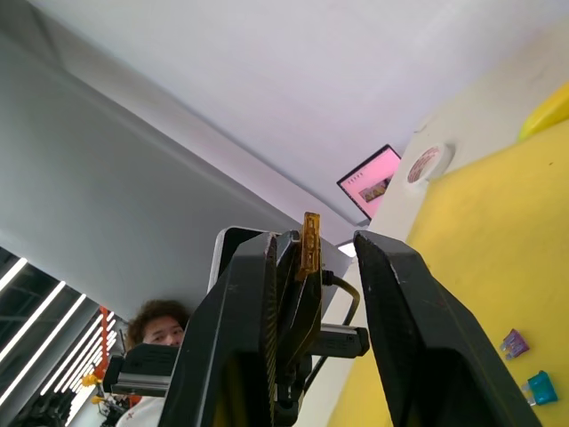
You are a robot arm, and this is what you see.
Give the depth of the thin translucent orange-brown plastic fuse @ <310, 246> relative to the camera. Roughly 0.098 metres
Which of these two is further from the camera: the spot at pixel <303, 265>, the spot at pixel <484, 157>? The spot at pixel <484, 157>
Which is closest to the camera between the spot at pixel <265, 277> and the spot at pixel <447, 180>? The spot at pixel <265, 277>
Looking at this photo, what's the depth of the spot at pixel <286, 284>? Roughly 0.101 metres
